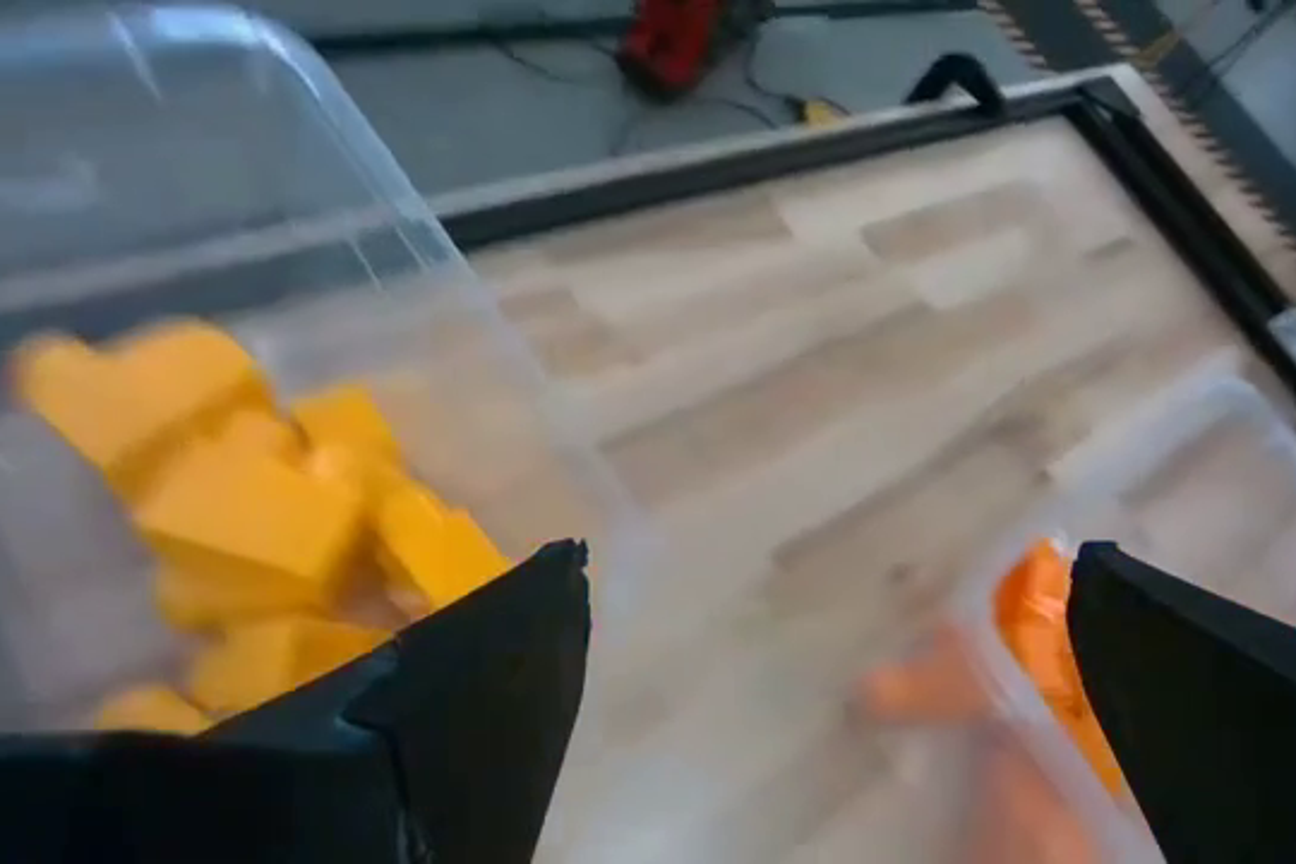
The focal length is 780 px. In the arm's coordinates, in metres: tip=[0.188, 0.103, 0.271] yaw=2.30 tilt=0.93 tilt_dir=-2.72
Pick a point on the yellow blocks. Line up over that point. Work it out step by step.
Yellow blocks: pixel (229, 517)
Where the gripper would land: (545, 785)
Error right in the picture ≈ -0.134 m
Error up in the picture ≈ 0.078 m
Picture right, in the arm's axes = (cos(yaw), sin(yaw)) = (cos(2.30), sin(2.30)) = (-0.666, 0.746)
Picture up, in the arm's axes = (-sin(yaw), cos(yaw)) = (-0.746, -0.666)
Move = error right × picture right + error up × picture up = -0.134 × (-0.666, 0.746) + 0.078 × (-0.746, -0.666) = (0.031, -0.152) m
Target = tip + move = (0.188, 0.103) + (0.031, -0.152) = (0.219, -0.049) m
Length of the move = √(0.031² + (-0.152)²) = 0.155 m
Lined up to begin with (within 0.02 m)? 0.155 ≥ 0.02, so no
